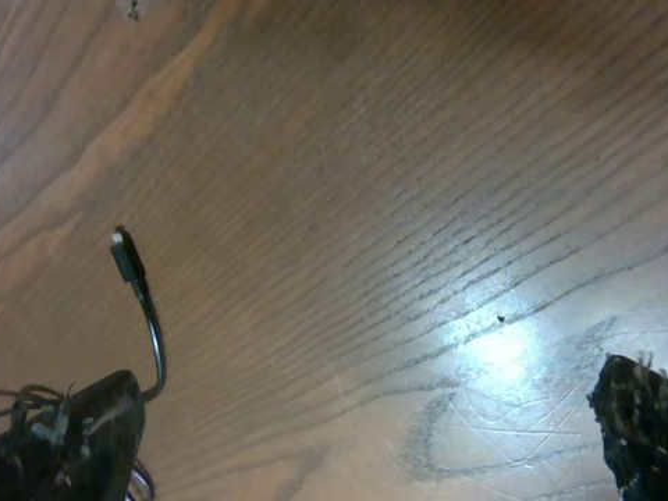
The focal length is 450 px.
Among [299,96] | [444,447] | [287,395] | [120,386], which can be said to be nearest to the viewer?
[120,386]

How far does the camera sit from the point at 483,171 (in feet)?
0.564

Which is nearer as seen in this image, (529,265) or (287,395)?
(529,265)

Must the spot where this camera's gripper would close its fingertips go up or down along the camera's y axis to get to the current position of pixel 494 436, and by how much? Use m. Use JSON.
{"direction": "down", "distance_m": 0.053}

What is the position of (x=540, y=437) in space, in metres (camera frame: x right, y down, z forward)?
(0.094, 0.085, 0.200)

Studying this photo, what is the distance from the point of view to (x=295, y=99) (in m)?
0.189

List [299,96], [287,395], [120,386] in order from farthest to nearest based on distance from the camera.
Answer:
[287,395], [299,96], [120,386]

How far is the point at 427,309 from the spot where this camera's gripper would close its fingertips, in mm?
111

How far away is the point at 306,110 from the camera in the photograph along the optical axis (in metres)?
0.189

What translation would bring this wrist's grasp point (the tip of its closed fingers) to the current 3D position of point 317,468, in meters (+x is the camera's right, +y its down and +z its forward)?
(-0.013, 0.088, 0.160)

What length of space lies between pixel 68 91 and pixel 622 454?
26.4 centimetres

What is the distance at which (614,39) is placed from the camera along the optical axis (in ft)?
0.471

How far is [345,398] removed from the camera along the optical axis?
0.231 metres

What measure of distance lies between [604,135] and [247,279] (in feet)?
0.547

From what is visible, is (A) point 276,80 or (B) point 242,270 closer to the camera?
(A) point 276,80

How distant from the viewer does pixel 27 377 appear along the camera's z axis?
0.322 meters

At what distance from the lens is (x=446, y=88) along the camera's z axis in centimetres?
16.7

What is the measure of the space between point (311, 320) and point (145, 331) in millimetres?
107

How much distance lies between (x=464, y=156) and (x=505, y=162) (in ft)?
0.052

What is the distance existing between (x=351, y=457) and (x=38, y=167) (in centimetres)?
23.2

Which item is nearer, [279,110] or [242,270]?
[279,110]

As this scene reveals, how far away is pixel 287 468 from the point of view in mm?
263

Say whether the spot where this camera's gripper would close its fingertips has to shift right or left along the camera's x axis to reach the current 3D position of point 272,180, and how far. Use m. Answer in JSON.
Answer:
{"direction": "left", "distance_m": 0.032}

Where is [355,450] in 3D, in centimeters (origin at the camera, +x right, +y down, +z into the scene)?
(1.2, 10.7, 24.1)

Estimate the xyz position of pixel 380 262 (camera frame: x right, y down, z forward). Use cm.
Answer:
(2.1, 0.5, 20.0)

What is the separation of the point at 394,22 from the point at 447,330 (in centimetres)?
12.8

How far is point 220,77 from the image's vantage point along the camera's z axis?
19.7 centimetres
